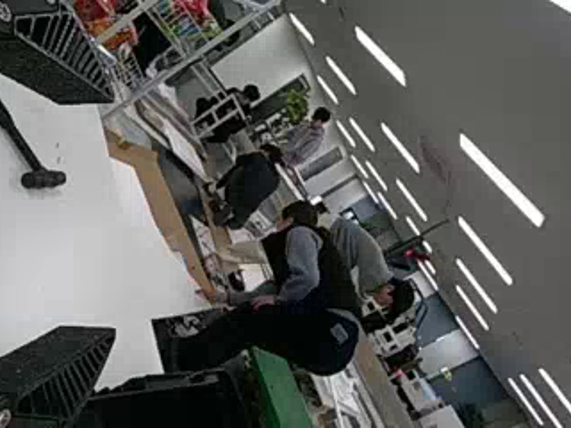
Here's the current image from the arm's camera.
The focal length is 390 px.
the spot at pixel (561, 182) z-depth (m) = 3.3
distance between the spot at pixel (525, 125) and the spot at pixel (536, 227) (m) = 1.4
distance from camera to the spot at pixel (132, 157) (m) = 2.6
the spot at pixel (525, 125) depth (from camera) (m) = 3.3
the spot at pixel (495, 205) → the spot at pixel (561, 182) length (m) = 1.7
